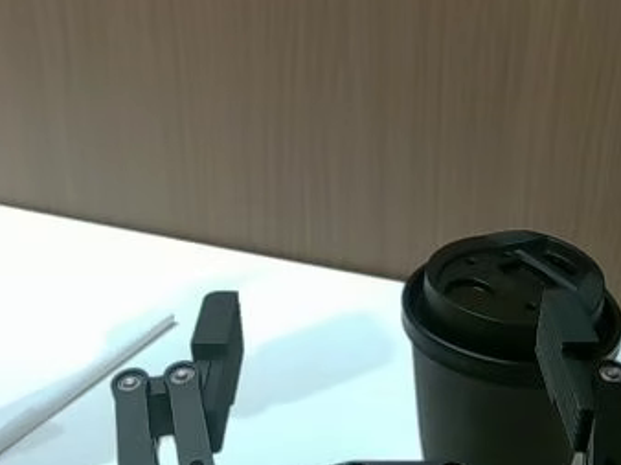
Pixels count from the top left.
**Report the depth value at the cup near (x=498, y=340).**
26.6 cm

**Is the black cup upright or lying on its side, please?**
Upright

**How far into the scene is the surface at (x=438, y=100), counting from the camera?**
43.1 cm

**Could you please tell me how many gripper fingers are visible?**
Two

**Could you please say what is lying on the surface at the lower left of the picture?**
A thin white stick, like a straw

